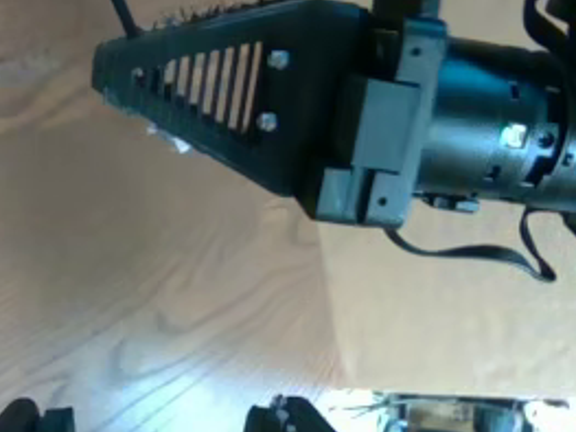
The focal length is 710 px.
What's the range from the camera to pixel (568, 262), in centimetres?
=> 90 centimetres.
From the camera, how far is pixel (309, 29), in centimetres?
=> 23 centimetres.
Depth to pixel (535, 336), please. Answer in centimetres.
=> 94 centimetres.
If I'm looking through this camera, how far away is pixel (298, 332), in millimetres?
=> 911 millimetres.
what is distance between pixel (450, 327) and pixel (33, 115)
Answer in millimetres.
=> 655 millimetres.
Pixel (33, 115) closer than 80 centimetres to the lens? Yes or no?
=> Yes.
